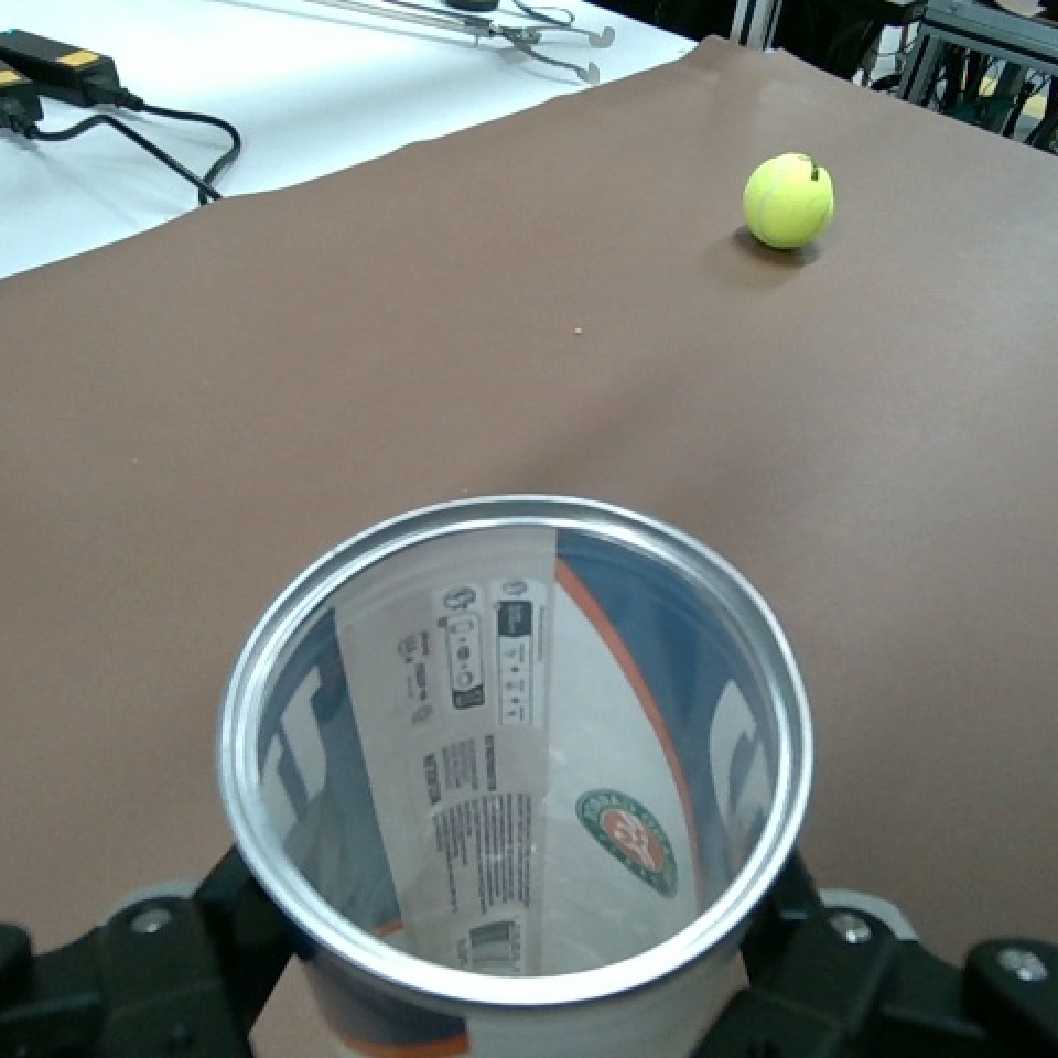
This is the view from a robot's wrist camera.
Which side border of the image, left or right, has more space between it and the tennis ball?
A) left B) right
A)
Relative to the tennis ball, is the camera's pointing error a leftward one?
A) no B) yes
B)
